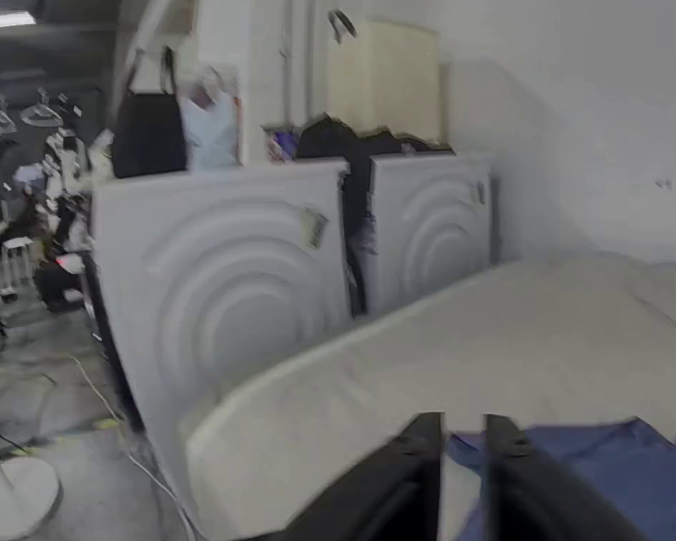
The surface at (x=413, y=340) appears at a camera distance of 73.7 cm.
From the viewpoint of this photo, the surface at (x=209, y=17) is 202.7 cm away.
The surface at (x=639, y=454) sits 34.1 cm from the camera.
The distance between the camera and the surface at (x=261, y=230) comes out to 87.6 cm.
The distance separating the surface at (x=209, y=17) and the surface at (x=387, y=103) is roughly 147.1 cm.
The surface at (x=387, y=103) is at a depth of 131.7 cm.
